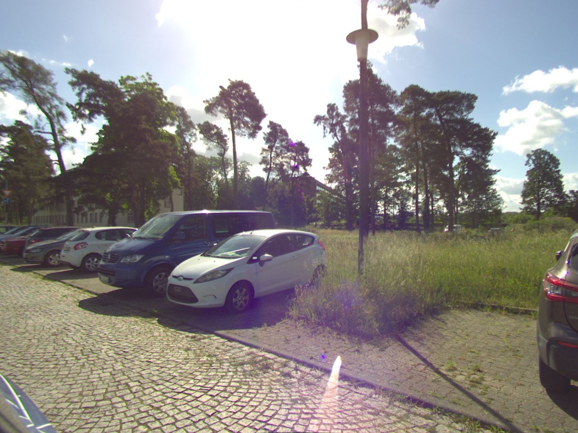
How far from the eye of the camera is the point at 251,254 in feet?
22.8

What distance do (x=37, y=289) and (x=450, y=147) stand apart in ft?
155

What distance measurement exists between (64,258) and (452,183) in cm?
4449

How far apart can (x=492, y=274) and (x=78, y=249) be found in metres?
12.1

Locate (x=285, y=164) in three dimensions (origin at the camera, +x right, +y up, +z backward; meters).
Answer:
(-0.48, 9.83, -69.80)

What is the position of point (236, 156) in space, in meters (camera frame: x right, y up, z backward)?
(-5.86, 6.54, -40.68)

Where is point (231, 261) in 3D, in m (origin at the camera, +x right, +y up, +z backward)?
(-1.09, -0.83, -6.84)

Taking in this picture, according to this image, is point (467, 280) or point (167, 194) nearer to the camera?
point (467, 280)

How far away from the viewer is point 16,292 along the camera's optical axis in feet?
29.1

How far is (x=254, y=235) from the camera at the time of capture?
7836 millimetres

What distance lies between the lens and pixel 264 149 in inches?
2820

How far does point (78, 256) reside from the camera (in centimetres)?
1189

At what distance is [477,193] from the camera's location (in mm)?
44815

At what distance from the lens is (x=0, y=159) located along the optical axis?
6098cm

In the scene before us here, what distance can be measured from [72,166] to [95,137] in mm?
6793

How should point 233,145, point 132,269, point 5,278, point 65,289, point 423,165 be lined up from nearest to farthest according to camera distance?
point 132,269, point 65,289, point 5,278, point 233,145, point 423,165

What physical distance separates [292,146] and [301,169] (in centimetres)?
696

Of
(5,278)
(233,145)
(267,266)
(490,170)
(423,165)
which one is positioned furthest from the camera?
(423,165)

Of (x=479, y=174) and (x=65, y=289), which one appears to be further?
(x=479, y=174)

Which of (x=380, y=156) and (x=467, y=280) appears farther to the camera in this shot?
(x=380, y=156)

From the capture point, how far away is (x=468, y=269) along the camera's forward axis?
7.78 meters

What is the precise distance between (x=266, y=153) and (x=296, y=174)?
9.91 m

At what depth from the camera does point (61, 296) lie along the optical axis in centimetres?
846
